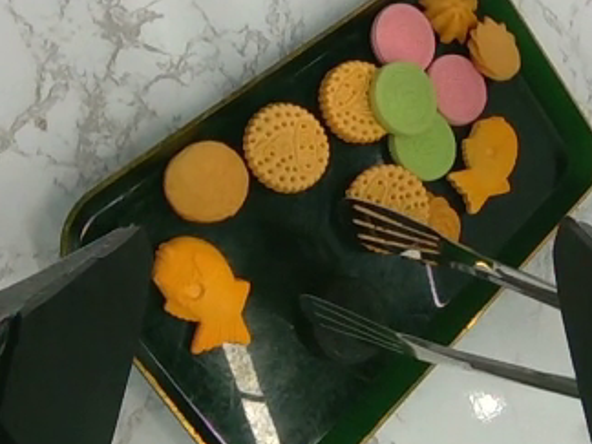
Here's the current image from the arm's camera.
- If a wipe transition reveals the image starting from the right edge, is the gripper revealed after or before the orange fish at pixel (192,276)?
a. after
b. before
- b.
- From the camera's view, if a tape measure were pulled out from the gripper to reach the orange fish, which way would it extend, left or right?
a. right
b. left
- b.
